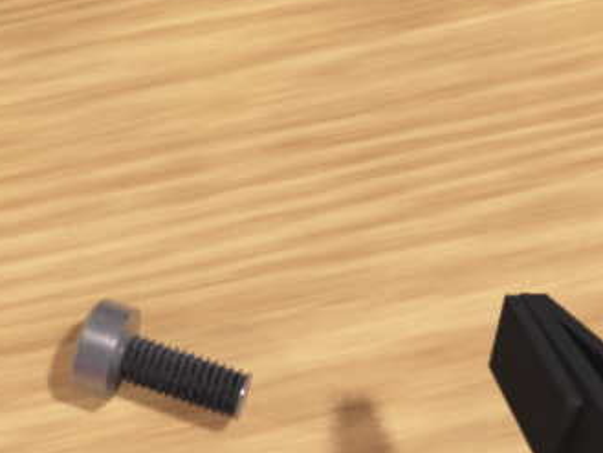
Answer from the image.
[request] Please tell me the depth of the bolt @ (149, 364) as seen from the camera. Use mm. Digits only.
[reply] 211
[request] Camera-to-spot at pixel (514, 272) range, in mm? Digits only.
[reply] 240
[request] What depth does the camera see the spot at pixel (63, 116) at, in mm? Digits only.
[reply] 251
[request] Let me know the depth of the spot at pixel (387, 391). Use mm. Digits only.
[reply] 226
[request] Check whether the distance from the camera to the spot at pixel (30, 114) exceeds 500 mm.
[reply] Nope.
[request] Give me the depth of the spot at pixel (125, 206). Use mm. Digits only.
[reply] 241
